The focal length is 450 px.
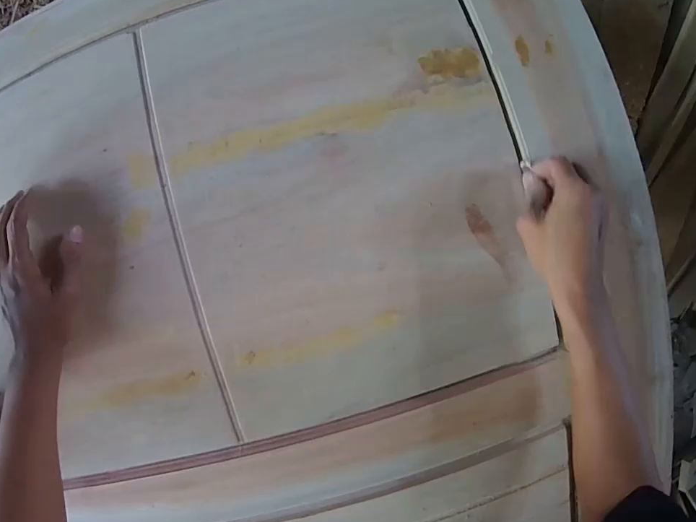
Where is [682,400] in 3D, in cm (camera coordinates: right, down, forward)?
(138.4, 53.0, 136.9)

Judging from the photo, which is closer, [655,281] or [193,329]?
[193,329]

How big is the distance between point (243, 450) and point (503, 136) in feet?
1.33

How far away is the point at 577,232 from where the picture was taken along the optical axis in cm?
35.1

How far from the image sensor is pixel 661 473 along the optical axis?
446 mm

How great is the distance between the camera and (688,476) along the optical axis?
119.3 cm

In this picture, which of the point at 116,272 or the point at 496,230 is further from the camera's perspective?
the point at 496,230

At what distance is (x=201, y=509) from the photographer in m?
0.39

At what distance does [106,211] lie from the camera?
14.94 inches

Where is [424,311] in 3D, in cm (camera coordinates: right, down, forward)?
(7.2, 4.7, 41.2)

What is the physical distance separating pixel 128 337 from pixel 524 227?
1.264 feet

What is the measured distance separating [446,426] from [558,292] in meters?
0.17

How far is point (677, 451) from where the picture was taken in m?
1.28

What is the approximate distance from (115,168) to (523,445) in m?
0.52

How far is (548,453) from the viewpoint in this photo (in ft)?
1.46

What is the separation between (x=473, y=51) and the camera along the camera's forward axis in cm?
42.3

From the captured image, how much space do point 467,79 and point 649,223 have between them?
27.2 cm

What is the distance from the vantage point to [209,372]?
39.4cm

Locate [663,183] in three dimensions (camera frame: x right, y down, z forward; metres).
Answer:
(0.945, -0.256, 1.072)

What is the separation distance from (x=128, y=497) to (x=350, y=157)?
417mm
